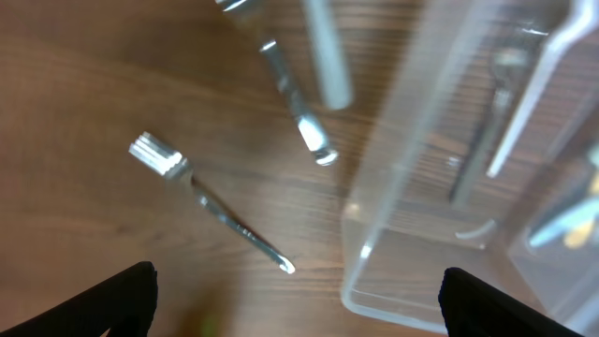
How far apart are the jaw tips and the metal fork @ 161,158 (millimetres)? 219 mm
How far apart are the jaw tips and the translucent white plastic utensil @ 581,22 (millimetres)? 280 mm
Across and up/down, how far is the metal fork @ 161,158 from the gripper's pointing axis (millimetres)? left: 124 mm / down: 39 mm
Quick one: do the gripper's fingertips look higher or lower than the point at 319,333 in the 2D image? higher
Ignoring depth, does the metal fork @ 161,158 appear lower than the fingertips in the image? no
